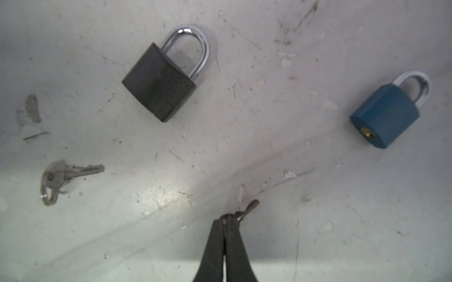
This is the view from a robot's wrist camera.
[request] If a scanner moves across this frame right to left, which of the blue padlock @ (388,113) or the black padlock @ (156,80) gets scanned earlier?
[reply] the blue padlock
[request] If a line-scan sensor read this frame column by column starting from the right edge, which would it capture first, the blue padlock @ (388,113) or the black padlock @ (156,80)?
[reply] the blue padlock
